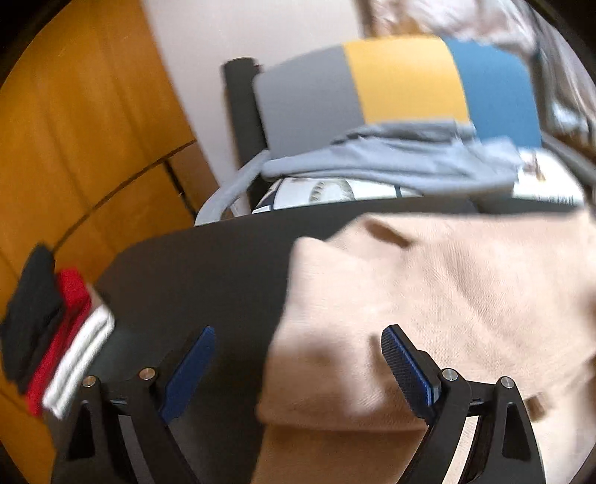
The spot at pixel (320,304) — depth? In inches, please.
5.5 inches

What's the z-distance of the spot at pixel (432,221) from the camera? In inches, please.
6.5 inches

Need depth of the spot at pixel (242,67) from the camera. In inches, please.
27.4 inches

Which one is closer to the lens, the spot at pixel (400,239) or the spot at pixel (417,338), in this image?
The spot at pixel (417,338)

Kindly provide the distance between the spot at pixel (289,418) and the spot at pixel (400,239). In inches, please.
6.0 inches

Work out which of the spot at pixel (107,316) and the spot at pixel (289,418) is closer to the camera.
The spot at pixel (289,418)

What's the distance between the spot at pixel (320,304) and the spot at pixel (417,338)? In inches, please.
2.5 inches

